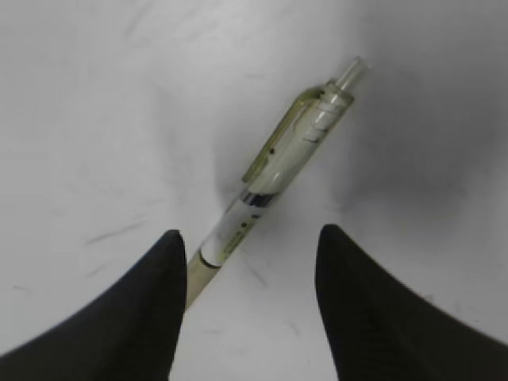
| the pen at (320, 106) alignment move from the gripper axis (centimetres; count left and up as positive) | -2.2, 4.2 |
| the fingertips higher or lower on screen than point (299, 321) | higher |
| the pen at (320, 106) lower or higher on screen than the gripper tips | higher |
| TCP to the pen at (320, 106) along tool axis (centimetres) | 2.2 |
